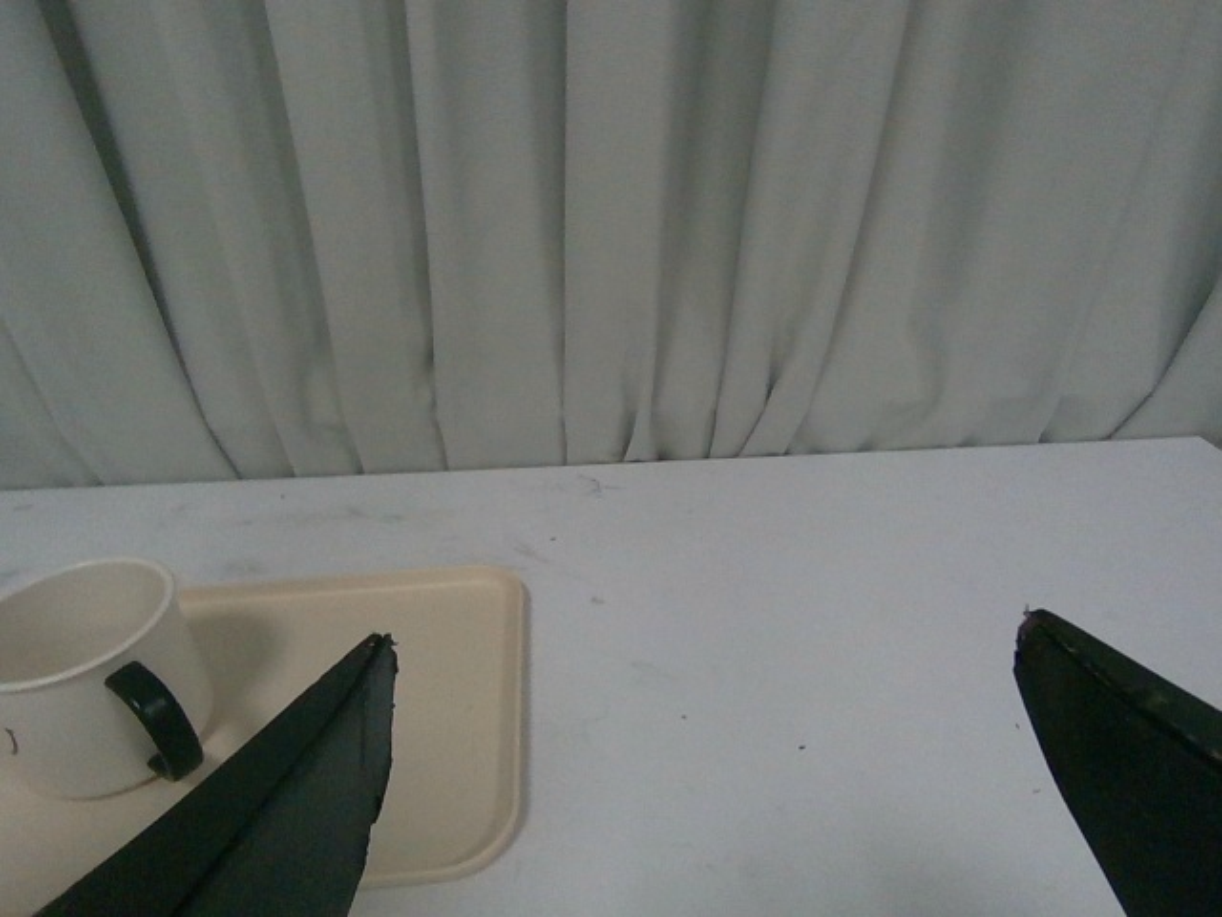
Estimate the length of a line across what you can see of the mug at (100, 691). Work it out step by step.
Real size ≈ 11.9 cm
Endpoints: (60, 570), (132, 787)
Size in pixels = √((132 - 60)² + (787 - 570)²) = 229 px
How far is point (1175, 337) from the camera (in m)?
0.604
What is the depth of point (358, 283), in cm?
52.5
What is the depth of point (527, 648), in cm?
46.8
